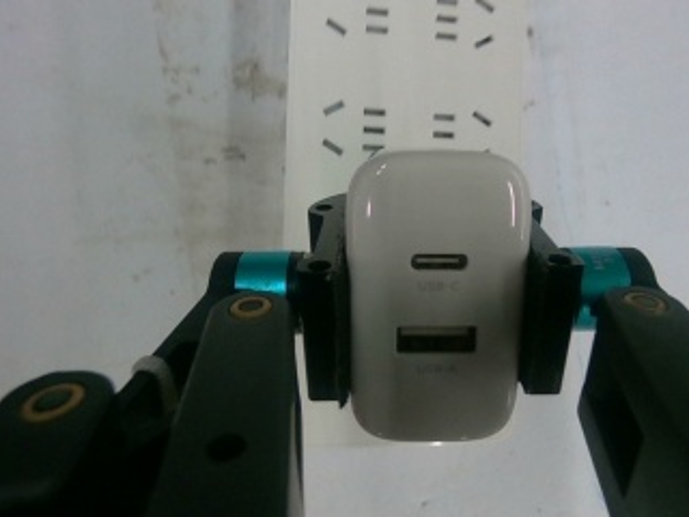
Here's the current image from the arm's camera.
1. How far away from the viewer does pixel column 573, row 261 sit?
0.082 meters.
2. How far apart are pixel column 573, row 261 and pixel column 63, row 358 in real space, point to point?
0.185 meters.
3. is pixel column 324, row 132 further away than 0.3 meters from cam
No.
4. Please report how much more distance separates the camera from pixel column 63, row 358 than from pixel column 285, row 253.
0.092 meters.
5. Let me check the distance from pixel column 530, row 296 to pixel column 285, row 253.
0.049 meters.
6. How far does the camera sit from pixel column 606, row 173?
0.202 meters.
